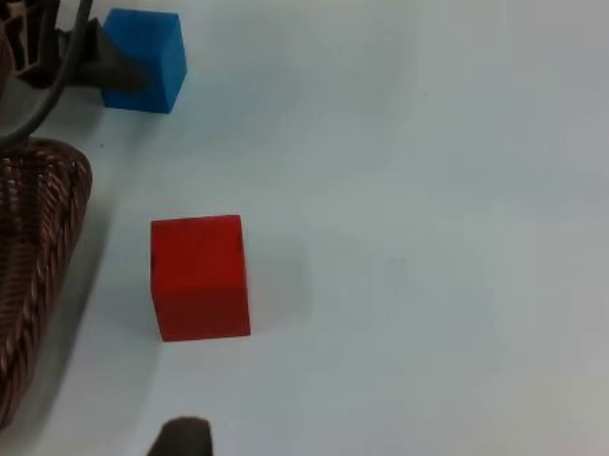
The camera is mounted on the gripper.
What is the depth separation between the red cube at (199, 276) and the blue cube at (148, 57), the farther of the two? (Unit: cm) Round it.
12 cm.
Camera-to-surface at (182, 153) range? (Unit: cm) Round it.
56 cm.
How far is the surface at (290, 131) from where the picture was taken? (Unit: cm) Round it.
58 cm.
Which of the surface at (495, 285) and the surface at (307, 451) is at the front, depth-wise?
The surface at (307, 451).
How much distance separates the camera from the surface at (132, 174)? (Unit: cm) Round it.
55 cm.
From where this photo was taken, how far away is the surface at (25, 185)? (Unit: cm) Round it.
48 cm.
